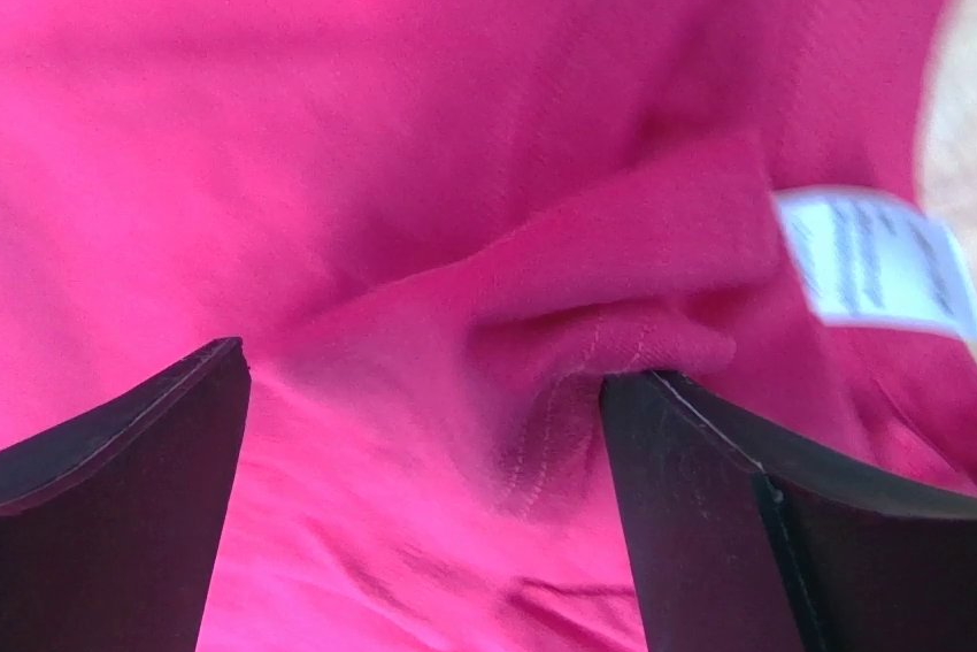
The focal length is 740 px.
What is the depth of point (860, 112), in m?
0.133
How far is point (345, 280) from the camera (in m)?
0.178
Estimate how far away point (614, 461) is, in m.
0.139
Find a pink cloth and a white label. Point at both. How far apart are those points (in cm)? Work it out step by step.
Pink cloth: at (372, 115), depth ≈ 16.3 cm
White label: at (878, 257), depth ≈ 13.1 cm
Gap across the image ≈ 9.7 cm
Depth gap = 16.3 - 13.1 = 3.2 cm
Straight-line distance = sqrt(gap across the image^2 + depth gap^2) = sqrt(9.7^2 + 3.2^2) = 10.2 cm
